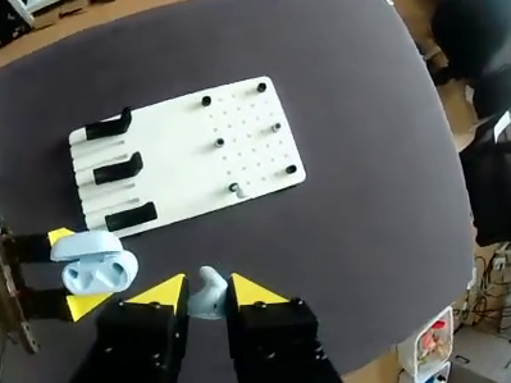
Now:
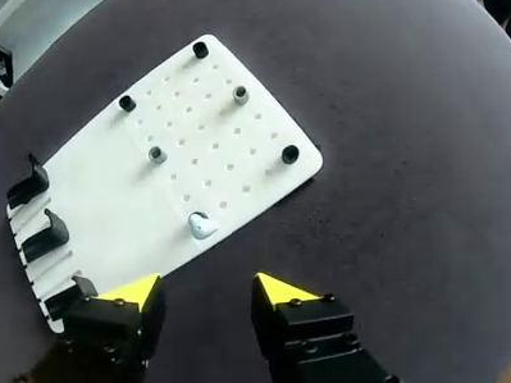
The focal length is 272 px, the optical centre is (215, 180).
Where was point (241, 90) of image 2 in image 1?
[278, 125]
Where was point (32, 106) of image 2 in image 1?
[112, 60]
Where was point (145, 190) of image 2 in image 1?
[204, 160]
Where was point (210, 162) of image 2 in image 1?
[248, 157]
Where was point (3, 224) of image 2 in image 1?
[56, 146]
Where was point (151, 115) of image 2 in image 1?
[219, 115]
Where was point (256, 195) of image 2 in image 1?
[267, 184]
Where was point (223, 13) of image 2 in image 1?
[278, 62]
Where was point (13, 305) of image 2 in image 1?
[48, 217]
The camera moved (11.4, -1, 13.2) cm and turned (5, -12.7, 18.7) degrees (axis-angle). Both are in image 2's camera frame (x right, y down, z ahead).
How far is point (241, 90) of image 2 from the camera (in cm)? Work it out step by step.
In image 1: (278, 125)
Lens distortion: small
Without the rotation = (278, 125) rotated by (-5, 12.7, -18.7) degrees = (324, 118)
Disparity in x = 324 - 241 = 83 px
Pixels from centre = 324 - 215 = 109 px
Depth = (focal length × move right - pixels from centre × move ahead) / disparity = (272 × 11.4 - 109 × 13.2) / 83 = (3100.8 - 1438.8) / 83 = 1662 / 83 = 20.0 cm
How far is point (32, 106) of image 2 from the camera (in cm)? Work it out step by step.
In image 1: (112, 60)
Lens distortion: too large to triangulate
Depth by eye ≈ 27.9 cm
